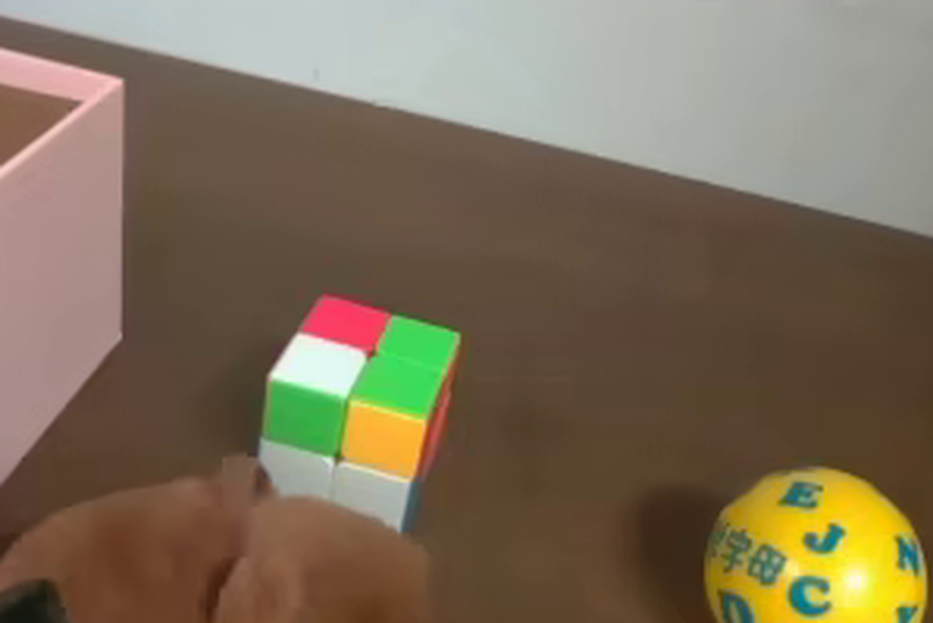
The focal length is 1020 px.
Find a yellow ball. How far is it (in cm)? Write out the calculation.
Position in the image: (812, 552)
Edges: (706, 579), (925, 579)
Span in pixels = 925 - 706 = 219 px
True span ~ 6.2 cm
Distance = focal length * true span / span in pixels = 1020 * 6.2 / 219 = 28.9 cm
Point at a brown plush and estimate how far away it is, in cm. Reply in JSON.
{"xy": [248, 612], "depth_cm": 20.7}
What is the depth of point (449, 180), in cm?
55.4
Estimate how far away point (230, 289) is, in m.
0.420
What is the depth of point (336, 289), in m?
0.438
